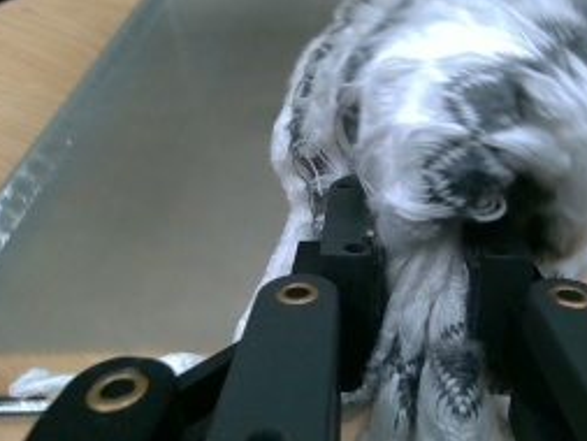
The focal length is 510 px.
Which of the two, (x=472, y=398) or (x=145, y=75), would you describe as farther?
(x=145, y=75)

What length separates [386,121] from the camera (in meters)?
0.08

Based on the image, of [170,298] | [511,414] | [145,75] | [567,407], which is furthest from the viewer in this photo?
[145,75]

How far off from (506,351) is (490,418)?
0.01 metres

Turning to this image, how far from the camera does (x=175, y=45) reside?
0.46m

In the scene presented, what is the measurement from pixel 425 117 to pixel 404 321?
34 millimetres

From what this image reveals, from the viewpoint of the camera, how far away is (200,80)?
0.41 meters

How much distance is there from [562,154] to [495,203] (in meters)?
0.01

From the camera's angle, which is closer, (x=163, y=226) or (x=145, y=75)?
(x=163, y=226)

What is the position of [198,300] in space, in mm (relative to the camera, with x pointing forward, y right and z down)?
(256, -45, 39)

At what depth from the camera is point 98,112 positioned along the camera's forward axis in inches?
15.43

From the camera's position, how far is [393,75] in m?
0.08

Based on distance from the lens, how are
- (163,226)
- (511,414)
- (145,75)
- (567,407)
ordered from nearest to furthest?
(567,407) < (511,414) < (163,226) < (145,75)

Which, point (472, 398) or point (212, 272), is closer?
point (472, 398)

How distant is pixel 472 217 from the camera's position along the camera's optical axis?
0.258 feet

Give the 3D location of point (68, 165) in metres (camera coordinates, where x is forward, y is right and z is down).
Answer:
(0.350, -0.145, -0.036)

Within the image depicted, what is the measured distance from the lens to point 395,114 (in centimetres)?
8.0

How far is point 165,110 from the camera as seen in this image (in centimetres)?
38.3

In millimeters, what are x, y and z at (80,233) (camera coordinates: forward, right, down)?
(302, -118, 7)

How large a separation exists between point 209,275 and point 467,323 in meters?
0.20

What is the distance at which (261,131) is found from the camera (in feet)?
1.15

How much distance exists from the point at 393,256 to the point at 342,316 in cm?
1.4

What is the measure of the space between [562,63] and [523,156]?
0.68 inches
